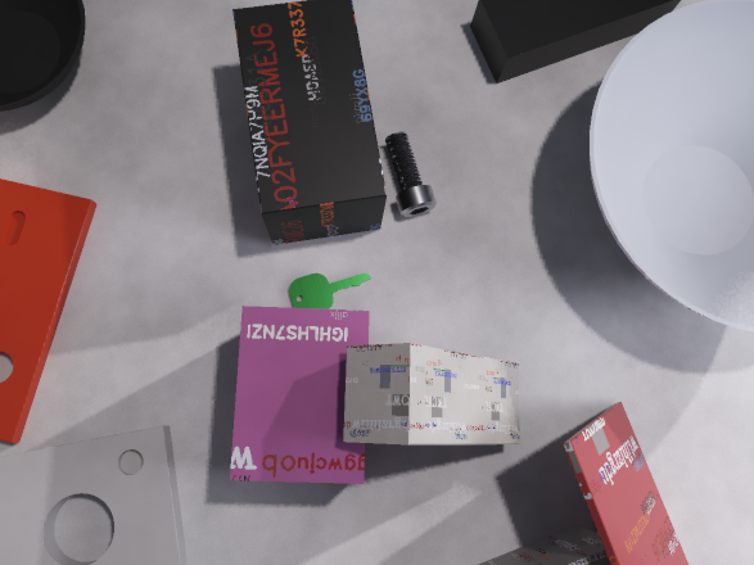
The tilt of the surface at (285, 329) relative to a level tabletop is 0°.
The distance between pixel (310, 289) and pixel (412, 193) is 91 mm.
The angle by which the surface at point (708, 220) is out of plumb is 90°.
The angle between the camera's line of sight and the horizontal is 79°.
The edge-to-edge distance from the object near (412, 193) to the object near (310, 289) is 45 mm.
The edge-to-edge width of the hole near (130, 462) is 15 mm.
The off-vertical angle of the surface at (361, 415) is 51°.
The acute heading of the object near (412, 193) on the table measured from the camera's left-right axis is 74°.
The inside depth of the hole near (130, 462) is 6 mm.
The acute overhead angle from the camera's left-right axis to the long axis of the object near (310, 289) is 18°.
